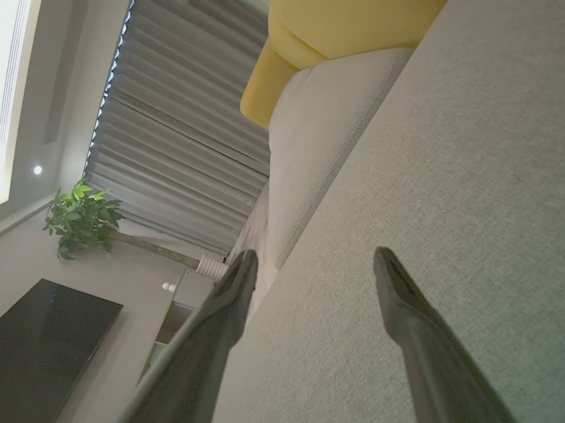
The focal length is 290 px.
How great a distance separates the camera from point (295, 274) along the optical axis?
37.7 cm

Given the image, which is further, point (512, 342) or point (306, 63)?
point (306, 63)

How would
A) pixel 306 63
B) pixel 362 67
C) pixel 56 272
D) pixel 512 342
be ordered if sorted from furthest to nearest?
1. pixel 56 272
2. pixel 306 63
3. pixel 362 67
4. pixel 512 342

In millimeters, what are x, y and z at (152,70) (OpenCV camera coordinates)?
(-1439, -1568, 3486)

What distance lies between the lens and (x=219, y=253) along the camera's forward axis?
14.333 feet

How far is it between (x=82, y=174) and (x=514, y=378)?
179.46 inches

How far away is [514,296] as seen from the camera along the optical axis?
12.1cm

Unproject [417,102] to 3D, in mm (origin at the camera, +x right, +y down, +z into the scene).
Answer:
(132, -107, 279)

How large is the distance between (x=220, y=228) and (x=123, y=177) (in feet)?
4.484

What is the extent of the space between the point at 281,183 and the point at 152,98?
11.024 feet

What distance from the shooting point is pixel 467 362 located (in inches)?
2.22

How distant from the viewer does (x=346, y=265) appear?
0.259m

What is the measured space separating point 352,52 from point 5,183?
345.2 cm

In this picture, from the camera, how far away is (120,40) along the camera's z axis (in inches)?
131.90

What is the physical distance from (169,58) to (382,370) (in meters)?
3.950

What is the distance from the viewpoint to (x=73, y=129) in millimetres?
3632

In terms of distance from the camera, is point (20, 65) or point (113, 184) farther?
point (113, 184)

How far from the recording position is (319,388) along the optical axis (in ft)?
0.713

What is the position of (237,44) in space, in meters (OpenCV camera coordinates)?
(-0.488, -1.847, 3.397)

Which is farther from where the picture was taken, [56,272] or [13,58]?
[56,272]

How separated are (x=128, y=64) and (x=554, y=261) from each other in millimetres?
4156

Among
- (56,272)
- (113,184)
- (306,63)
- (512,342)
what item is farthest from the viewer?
(113,184)

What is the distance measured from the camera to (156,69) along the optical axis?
3481mm
